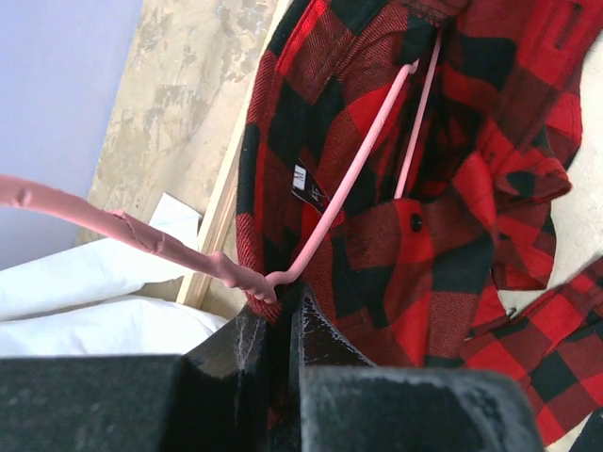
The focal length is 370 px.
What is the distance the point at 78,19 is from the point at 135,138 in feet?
0.53

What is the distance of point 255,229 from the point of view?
0.12 metres

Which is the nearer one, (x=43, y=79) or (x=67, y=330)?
(x=67, y=330)

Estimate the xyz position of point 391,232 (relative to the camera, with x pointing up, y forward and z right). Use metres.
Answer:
(-0.002, 0.208, 0.048)

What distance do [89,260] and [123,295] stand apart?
7.5 centimetres

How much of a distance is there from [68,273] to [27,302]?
50 mm

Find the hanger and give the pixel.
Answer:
(350,179)

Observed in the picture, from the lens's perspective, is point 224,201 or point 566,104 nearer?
point 566,104

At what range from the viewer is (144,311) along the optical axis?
0.44 metres

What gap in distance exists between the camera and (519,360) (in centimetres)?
35.3

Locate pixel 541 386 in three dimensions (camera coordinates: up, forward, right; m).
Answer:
(-0.150, 0.346, 0.225)

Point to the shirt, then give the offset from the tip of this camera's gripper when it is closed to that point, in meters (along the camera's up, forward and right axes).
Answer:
[443,245], offset (0.015, 0.075, 0.092)

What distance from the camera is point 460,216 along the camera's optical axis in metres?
0.22

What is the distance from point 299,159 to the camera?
162 millimetres

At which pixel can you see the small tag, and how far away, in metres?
(305,184), 0.166 metres

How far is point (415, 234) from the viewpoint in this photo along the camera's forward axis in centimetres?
22.0

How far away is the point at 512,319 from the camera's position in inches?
14.09

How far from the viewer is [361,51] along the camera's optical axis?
6.89 inches

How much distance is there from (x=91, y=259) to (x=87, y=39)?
0.984 ft
